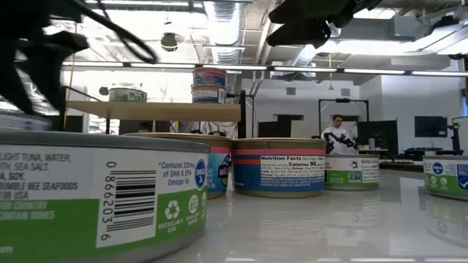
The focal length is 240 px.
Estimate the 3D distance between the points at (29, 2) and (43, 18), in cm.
5.1
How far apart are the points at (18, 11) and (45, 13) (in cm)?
3.8
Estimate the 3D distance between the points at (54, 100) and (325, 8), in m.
0.33
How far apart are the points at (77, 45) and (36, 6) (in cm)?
9.4
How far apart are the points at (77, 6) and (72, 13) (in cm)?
1.4
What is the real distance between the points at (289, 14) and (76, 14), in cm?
23.0
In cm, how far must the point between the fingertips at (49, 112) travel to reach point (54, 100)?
2.0
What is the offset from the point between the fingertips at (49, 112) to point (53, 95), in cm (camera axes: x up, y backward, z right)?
2.1, -1.2, -0.5
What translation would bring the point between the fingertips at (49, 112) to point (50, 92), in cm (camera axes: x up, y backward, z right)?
2.5, -1.2, -0.8
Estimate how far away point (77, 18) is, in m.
0.26
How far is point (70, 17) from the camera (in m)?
0.26
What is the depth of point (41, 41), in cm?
29.0
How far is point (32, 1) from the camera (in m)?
0.22
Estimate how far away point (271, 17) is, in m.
0.27
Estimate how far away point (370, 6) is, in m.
0.31
